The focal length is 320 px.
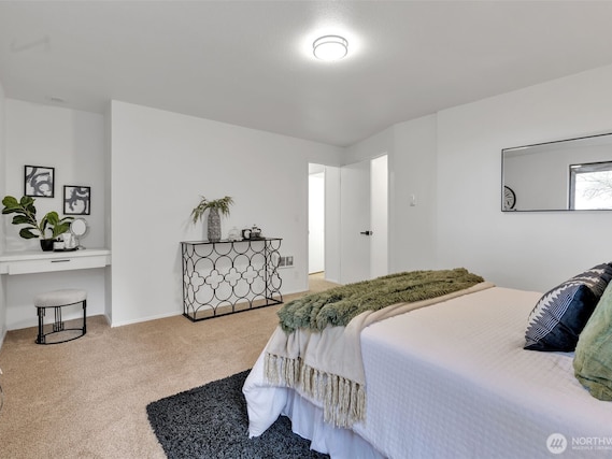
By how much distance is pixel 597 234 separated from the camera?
260 cm

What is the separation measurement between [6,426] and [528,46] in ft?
13.0

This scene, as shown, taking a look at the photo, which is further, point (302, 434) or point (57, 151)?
point (57, 151)

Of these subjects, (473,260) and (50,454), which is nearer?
(50,454)

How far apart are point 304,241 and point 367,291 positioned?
306 centimetres

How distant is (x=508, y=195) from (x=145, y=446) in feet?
11.1

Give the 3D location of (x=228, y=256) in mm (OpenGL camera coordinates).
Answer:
(-991, -343, -4126)

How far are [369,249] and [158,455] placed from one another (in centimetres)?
393

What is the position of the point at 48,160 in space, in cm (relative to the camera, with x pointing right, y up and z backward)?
(-272, 73, -340)

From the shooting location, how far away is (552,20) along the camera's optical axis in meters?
2.00

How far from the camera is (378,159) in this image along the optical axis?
498 cm

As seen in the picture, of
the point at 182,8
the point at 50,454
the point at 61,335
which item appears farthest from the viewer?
the point at 61,335

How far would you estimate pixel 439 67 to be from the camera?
2.58 meters

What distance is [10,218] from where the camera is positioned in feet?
10.5

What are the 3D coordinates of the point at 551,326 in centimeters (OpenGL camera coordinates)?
(91, -36, -121)

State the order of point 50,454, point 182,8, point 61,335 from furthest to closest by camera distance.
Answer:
point 61,335
point 182,8
point 50,454

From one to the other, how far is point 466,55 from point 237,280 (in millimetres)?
3355

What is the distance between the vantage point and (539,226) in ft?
9.59

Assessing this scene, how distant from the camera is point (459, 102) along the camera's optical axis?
3312 mm

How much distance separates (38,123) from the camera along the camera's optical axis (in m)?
3.34

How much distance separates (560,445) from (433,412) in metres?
0.36

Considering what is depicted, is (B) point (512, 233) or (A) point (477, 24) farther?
(B) point (512, 233)

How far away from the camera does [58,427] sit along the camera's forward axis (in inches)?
67.8
